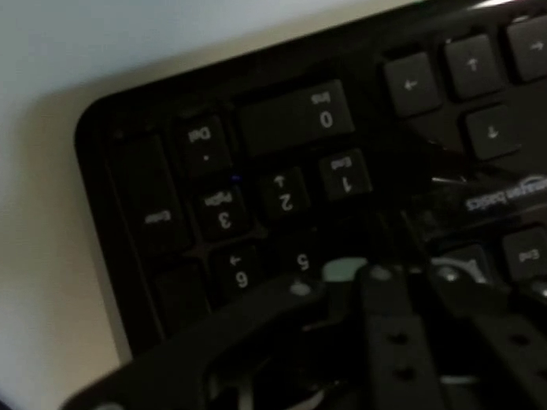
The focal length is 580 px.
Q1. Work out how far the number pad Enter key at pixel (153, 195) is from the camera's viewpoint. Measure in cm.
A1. 17.4 centimetres

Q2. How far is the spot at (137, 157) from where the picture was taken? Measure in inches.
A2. 6.8 inches

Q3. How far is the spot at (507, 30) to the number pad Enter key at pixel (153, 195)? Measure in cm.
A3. 11.6 centimetres

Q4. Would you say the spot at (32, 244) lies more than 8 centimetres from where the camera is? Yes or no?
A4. Yes

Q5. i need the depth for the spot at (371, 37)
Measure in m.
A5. 0.173 metres

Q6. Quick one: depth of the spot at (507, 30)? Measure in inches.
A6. 6.7 inches

